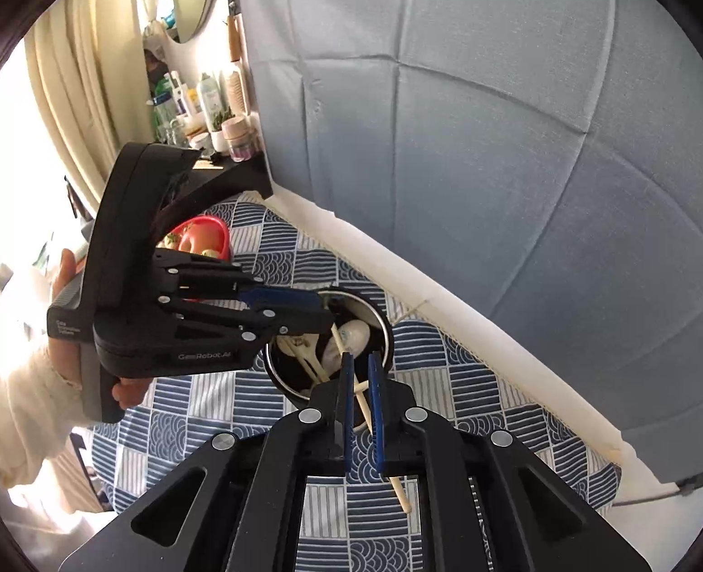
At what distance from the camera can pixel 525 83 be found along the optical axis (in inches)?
6.22

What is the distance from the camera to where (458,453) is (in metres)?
0.059

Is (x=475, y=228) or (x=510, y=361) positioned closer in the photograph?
(x=475, y=228)

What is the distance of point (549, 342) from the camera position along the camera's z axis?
0.306 metres

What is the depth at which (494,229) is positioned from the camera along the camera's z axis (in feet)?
0.945

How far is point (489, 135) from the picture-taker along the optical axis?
22.1cm

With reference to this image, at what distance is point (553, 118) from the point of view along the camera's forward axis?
161mm

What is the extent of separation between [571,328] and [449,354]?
175mm

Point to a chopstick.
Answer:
(395, 487)

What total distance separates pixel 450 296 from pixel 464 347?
0.085m

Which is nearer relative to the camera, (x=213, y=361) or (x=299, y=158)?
(x=213, y=361)

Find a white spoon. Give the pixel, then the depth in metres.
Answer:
(352, 334), 0.258 metres

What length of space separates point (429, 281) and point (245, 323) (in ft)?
1.156

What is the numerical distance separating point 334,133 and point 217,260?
29.3cm

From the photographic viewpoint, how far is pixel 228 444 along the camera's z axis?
0.203 ft

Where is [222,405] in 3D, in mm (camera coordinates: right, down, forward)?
(-176, 162, 329)

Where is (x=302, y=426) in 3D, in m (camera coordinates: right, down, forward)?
(-0.014, 0.040, 0.072)

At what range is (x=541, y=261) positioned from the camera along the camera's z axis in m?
0.258

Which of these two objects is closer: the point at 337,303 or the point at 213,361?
the point at 213,361
